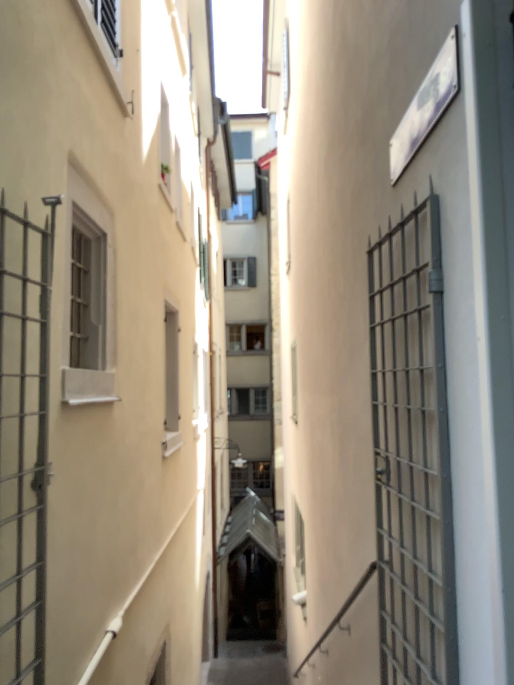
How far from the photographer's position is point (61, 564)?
2.81 metres

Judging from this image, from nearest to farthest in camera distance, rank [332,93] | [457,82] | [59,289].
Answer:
1. [457,82]
2. [59,289]
3. [332,93]

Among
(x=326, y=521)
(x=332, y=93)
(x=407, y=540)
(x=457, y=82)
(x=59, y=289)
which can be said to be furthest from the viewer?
(x=326, y=521)

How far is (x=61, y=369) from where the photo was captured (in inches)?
112

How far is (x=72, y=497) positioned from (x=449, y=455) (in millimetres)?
2084

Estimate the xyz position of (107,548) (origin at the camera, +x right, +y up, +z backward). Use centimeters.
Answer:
(-98, -135, -367)

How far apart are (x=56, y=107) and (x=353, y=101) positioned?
1779mm

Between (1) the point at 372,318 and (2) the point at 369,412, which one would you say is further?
(2) the point at 369,412

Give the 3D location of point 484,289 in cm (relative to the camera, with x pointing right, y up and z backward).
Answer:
(63, 14, -157)

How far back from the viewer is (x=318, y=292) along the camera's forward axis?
16.2 ft

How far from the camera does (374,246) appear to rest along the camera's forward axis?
9.38 ft

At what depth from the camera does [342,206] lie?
3.94m

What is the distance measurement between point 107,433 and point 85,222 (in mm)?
1373

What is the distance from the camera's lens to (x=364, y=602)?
3717 mm

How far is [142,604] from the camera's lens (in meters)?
4.64

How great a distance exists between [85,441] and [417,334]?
2078mm

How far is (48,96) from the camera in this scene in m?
2.66

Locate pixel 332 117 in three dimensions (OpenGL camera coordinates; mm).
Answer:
(561, 1691, -4289)

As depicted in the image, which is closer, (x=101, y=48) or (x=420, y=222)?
(x=420, y=222)

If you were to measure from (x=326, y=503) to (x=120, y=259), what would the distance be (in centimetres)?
255

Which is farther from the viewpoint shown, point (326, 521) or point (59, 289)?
point (326, 521)

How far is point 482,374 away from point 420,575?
3.26ft

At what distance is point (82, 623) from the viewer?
3152mm
